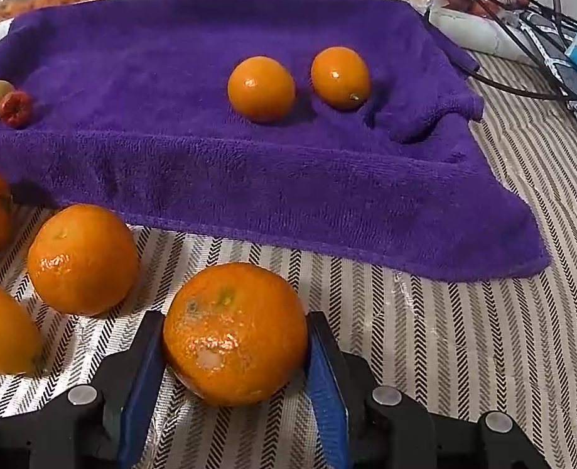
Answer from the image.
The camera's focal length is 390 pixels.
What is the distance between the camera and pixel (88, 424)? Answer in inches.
2.6

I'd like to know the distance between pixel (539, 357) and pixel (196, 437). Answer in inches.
4.9

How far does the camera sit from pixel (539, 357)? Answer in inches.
4.7

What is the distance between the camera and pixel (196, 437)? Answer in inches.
4.0

